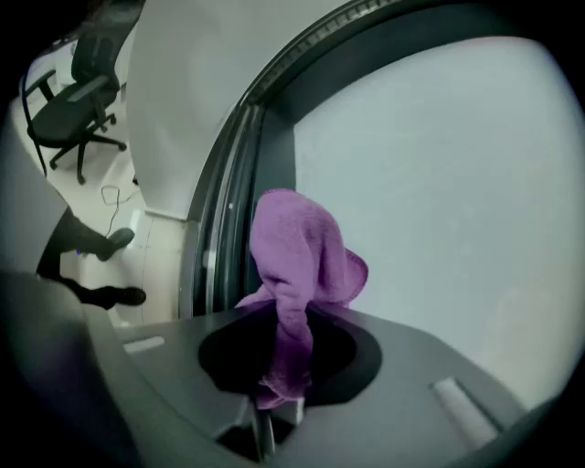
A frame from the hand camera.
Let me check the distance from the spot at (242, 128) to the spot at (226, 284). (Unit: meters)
0.158

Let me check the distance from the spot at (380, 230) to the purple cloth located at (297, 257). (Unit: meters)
0.063

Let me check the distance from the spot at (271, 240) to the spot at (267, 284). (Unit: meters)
0.032

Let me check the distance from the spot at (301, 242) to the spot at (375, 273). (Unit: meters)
0.057

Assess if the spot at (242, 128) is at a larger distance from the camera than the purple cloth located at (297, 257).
yes

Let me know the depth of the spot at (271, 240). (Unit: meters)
0.097

